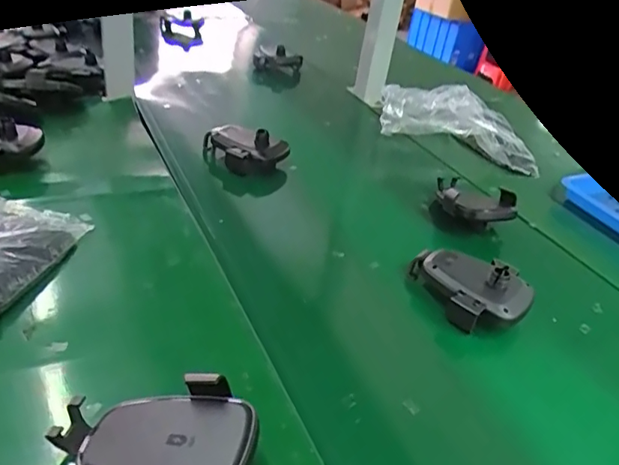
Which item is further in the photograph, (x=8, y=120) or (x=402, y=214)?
(x=402, y=214)

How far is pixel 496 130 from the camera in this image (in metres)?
0.86

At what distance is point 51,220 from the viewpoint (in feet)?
1.71

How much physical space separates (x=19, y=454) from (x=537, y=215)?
0.66 m

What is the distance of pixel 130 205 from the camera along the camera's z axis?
614mm

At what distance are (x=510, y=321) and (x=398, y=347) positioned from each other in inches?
27.93

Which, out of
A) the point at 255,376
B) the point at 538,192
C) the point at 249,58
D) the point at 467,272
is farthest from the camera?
the point at 249,58

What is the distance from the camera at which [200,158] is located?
0.77 meters

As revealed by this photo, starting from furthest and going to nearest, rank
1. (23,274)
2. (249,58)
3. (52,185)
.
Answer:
(249,58) → (52,185) → (23,274)

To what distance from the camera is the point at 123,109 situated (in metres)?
0.87

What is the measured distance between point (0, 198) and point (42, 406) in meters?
0.26

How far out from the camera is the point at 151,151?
704mm

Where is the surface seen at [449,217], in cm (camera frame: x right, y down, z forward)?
(17.3, -1.9, 66.5)

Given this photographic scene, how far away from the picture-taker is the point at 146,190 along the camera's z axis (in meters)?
0.64

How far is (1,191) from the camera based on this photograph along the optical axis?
0.54 metres

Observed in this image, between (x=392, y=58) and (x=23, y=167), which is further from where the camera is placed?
(x=392, y=58)

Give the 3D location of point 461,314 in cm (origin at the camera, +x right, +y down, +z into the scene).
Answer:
(13.8, 7.5, 49.0)

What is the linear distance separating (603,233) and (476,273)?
290 millimetres

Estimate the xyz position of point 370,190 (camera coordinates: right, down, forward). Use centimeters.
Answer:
(11.9, -8.1, 105.1)

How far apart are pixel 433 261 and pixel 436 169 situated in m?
0.53

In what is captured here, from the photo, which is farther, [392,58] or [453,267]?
[392,58]

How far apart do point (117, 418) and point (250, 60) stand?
95.0cm

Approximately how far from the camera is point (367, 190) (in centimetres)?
106.5
